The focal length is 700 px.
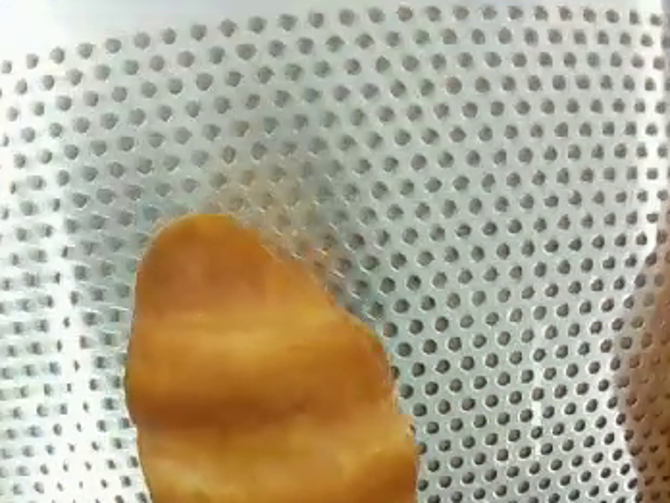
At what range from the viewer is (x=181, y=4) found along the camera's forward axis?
0.18 meters

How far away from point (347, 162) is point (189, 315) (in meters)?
0.10

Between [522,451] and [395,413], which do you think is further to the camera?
[522,451]

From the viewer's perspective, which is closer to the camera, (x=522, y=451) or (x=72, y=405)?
(x=72, y=405)

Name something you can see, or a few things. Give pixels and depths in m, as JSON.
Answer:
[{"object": "tray", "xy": [540, 147], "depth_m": 0.201}]

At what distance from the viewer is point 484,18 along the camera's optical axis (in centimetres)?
19.4

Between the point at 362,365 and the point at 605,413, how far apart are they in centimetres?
14.9

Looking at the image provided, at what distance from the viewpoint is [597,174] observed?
20.5 cm

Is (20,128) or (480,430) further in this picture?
(480,430)

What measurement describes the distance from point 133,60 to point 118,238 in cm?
5.1

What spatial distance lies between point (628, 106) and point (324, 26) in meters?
0.10

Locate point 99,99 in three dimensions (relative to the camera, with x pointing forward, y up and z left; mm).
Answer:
(186, 44, 65)

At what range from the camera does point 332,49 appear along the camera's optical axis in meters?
0.19

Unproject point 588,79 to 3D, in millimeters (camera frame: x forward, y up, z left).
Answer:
(199, 53, -77)

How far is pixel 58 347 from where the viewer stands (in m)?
0.20

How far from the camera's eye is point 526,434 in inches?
8.71

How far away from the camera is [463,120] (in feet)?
0.65

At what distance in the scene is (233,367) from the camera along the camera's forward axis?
0.10m
